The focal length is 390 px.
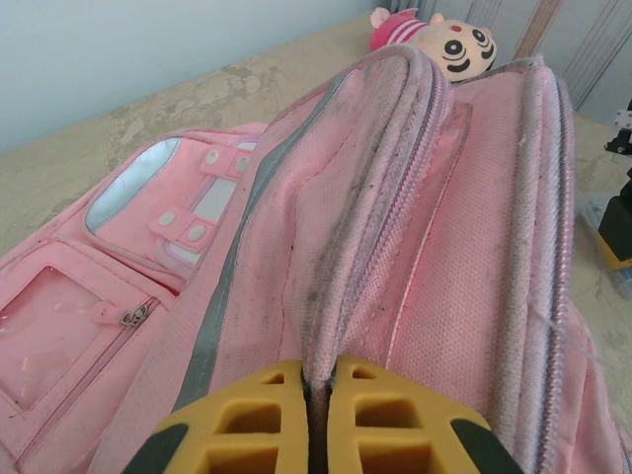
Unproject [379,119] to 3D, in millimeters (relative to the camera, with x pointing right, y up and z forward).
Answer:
(19, 32, 107)

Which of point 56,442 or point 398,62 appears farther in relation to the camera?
point 56,442

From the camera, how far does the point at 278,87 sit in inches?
21.64

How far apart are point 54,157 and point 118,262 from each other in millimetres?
250

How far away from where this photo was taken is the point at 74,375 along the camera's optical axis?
22.2 centimetres

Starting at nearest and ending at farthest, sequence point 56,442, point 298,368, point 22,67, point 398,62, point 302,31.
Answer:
point 298,368
point 398,62
point 56,442
point 22,67
point 302,31

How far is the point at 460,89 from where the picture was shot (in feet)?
0.40

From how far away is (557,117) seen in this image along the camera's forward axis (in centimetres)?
9.9

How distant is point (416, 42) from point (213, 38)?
0.30m

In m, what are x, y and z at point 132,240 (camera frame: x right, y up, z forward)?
(-0.136, -0.003, 0.291)

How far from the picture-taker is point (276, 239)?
0.12 meters

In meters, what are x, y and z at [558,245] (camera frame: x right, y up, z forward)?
(0.056, -0.002, 0.088)

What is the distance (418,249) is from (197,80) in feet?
1.76

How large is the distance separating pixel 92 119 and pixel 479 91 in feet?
1.63

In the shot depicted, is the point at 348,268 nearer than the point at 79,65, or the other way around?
the point at 348,268

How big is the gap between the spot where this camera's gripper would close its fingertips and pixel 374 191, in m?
0.05

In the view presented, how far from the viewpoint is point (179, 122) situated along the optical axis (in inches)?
19.20

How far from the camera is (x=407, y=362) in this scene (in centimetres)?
8.6

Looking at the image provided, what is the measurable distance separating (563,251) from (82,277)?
0.27 m

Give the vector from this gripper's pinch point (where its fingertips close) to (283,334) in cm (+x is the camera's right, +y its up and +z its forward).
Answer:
(-1.0, 0.9, 1.0)

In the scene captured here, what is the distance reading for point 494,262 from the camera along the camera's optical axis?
0.296ft

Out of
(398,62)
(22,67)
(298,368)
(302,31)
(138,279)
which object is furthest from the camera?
(302,31)

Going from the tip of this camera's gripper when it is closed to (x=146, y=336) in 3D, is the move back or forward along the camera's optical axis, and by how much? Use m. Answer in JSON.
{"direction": "forward", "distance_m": 0.146}

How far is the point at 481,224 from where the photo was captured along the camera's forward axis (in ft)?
0.31

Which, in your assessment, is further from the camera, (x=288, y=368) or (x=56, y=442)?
(x=56, y=442)

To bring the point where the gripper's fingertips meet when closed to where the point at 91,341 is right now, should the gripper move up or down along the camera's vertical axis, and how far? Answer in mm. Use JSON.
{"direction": "down", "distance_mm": 30}

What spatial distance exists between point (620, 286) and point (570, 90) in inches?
15.06
